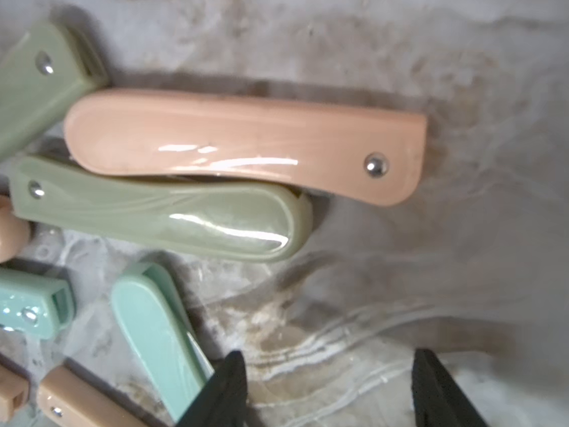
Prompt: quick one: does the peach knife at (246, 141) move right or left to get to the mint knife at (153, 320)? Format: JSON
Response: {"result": "left"}

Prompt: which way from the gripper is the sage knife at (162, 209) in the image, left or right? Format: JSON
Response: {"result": "left"}

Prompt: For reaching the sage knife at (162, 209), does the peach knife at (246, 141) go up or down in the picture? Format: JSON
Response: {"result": "down"}

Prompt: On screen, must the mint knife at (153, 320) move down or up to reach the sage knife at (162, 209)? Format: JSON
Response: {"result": "up"}

